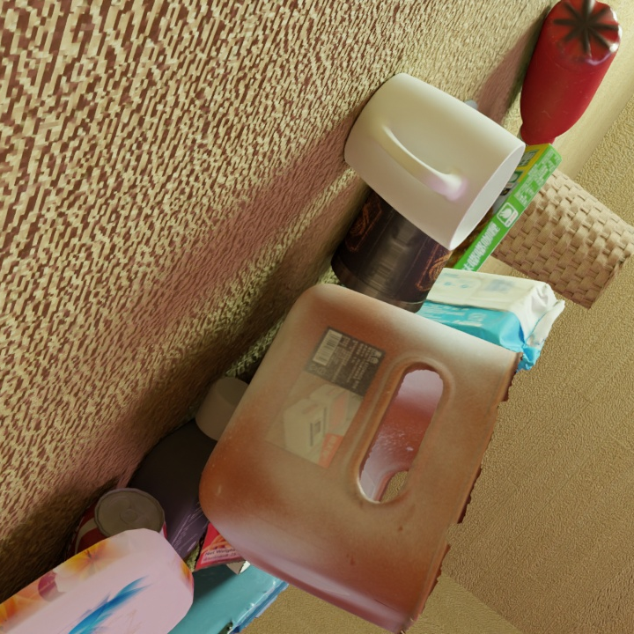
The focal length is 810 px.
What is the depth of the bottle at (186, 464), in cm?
58.7
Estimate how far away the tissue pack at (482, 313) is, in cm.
68.3
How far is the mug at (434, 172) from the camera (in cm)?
49.3
